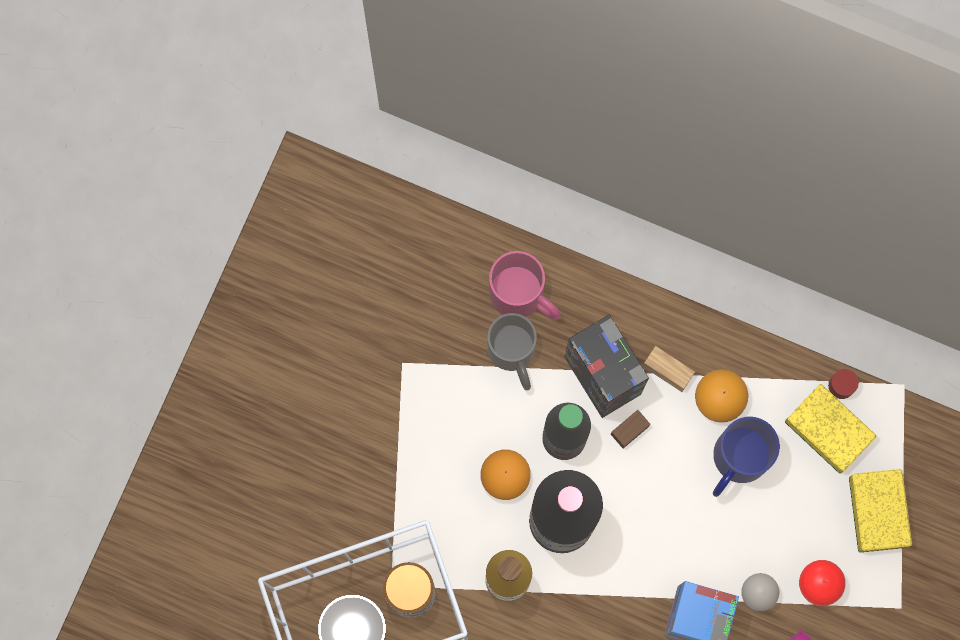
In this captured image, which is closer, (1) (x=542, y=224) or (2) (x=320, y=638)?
(2) (x=320, y=638)

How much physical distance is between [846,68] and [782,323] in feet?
4.021

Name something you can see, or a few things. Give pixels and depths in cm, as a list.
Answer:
- block (668, 369): 326.6 cm

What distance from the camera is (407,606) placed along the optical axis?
10.248 feet

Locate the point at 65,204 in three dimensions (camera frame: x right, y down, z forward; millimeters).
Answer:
(-718, -200, 4188)

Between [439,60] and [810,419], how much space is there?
0.880 metres

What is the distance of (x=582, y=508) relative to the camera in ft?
9.798

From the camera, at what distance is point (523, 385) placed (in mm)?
3237

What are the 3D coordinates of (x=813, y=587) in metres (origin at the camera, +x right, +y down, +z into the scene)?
(0.441, 0.354, 3.197)

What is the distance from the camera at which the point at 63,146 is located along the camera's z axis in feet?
13.796

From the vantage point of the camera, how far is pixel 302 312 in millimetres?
3312

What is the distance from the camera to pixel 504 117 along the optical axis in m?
3.905

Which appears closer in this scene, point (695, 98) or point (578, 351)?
point (578, 351)

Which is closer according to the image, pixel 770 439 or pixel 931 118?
pixel 931 118

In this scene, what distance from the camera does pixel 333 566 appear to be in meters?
3.248

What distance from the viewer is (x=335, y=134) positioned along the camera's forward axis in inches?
165.71

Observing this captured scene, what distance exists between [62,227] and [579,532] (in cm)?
149.9

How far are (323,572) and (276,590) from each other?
67 millimetres
